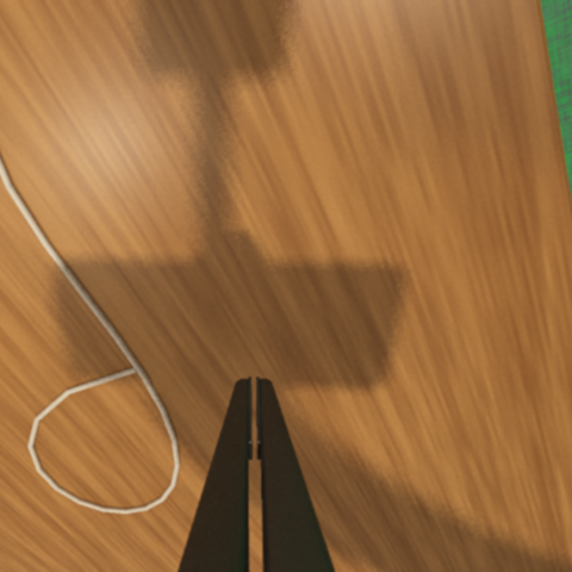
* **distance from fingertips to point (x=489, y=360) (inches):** 7.4
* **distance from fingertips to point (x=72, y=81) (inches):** 6.0
